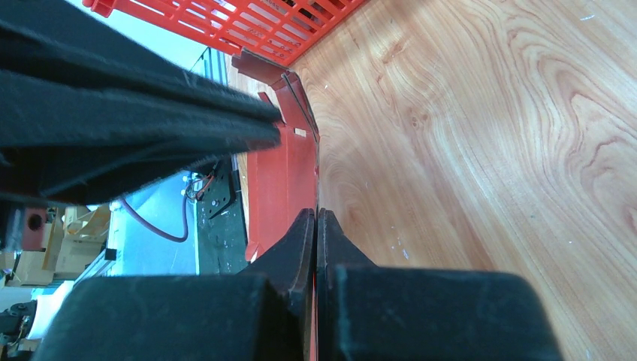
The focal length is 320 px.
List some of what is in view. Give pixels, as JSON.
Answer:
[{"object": "sheet", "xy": [282, 180]}]

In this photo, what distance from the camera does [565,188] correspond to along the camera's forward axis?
211mm

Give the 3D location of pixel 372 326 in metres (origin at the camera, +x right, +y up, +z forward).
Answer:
(0.005, -0.014, 0.031)

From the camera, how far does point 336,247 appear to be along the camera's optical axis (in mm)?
97

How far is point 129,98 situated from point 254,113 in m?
0.039

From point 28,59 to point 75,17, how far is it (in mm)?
16

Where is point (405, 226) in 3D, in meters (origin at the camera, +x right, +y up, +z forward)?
(0.080, -0.042, 0.285)

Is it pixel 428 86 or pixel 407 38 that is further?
pixel 407 38

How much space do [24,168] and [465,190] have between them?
262 millimetres

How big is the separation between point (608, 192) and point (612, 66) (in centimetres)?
8.4

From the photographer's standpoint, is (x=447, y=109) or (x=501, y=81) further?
(x=447, y=109)

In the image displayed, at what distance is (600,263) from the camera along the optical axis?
191 mm

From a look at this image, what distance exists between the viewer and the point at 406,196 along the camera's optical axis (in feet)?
0.956

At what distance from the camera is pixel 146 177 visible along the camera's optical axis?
123 millimetres

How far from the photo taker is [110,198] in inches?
4.86

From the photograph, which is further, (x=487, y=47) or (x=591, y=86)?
(x=487, y=47)

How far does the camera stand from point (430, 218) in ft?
0.888

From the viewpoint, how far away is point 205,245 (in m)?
0.505
